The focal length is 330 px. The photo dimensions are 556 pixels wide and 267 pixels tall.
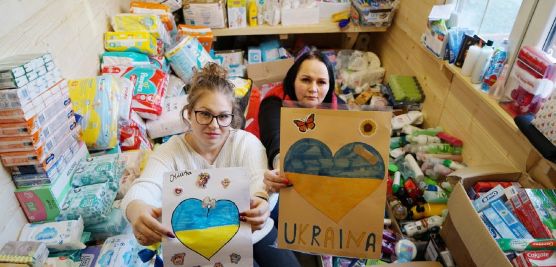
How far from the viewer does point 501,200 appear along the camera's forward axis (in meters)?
1.23

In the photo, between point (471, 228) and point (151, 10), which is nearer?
point (471, 228)

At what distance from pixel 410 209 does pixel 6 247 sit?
5.66 ft

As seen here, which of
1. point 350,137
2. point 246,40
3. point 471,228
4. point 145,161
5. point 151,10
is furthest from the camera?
point 246,40

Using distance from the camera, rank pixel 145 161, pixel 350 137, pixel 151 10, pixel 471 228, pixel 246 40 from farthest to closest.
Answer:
pixel 246 40 → pixel 151 10 → pixel 145 161 → pixel 471 228 → pixel 350 137

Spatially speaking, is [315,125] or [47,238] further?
[47,238]

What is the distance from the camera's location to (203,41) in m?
2.65

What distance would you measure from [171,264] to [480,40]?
1.83 meters

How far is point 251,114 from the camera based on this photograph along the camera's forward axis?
2.19 meters

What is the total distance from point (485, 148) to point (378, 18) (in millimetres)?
1516

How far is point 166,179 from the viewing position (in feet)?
2.72

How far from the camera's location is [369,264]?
148 cm

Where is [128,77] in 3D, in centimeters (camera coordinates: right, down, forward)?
(-88, -33, 191)

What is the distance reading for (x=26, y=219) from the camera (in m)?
1.30

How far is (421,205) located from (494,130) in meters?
0.50

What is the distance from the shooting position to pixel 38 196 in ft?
4.11

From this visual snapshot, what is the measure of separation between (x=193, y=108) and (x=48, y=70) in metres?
0.66

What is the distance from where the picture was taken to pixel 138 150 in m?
1.72

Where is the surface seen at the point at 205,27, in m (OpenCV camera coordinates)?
(-0.61, -0.88, 2.71)

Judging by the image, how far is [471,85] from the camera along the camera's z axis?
169 centimetres

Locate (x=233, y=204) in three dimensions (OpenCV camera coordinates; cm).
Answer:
(-11, 18, 83)

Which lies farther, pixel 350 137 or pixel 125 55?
pixel 125 55

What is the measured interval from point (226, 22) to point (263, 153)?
1996 mm
